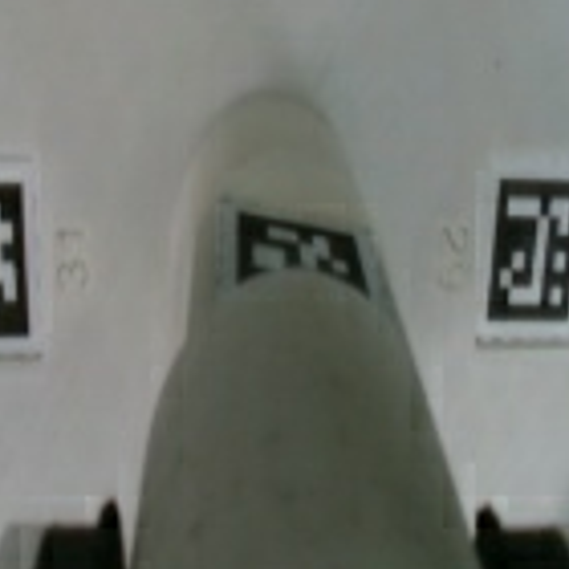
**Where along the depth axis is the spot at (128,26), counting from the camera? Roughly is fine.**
13 cm

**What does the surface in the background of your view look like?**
It is a plain, pale whitish-grey surface.

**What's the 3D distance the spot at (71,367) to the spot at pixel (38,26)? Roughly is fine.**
4 cm

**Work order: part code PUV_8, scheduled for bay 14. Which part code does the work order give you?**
Part code PUV_8.

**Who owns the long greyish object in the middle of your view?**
I can't tell from the photo who owns it.

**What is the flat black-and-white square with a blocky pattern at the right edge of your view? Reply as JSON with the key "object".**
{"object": "fiducial marker"}

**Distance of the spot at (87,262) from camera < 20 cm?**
yep

